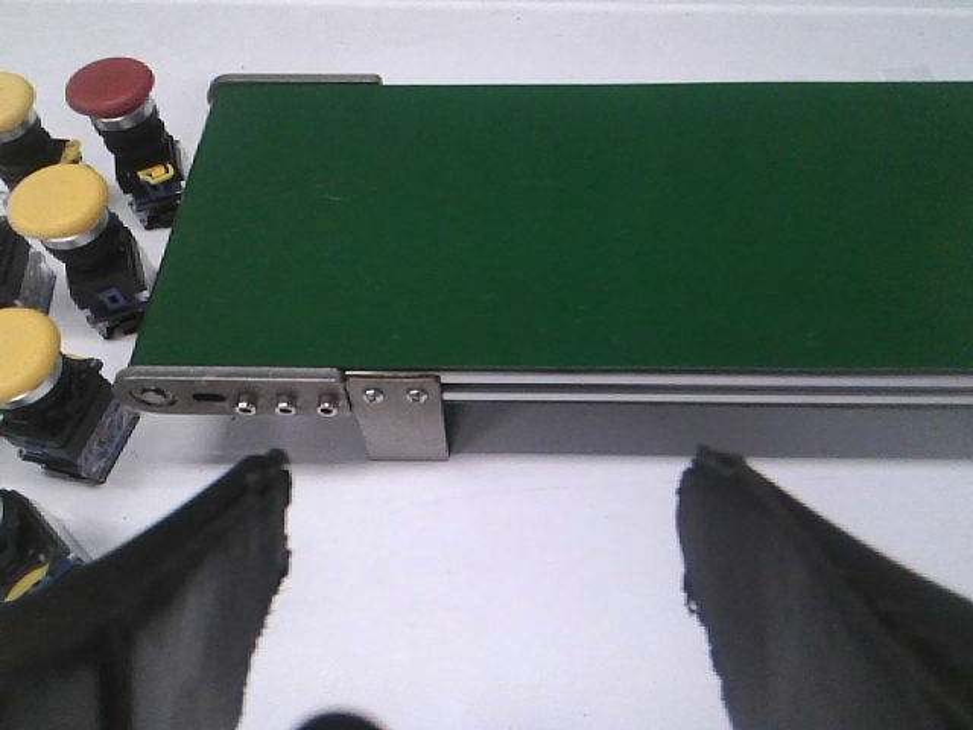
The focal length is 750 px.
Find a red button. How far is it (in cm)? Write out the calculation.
Pixel: (110, 87)
Edges: (66, 88), (151, 88)
Apparent size = 151 - 66 = 85 px
Actual size ≈ 3.6 cm
Distance from the camera = focal length × actual size / apparent size = 750 × 3.6 / 85 = 31.8 cm
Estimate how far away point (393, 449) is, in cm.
31.3
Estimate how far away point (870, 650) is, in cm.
7.1
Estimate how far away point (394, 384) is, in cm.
26.7
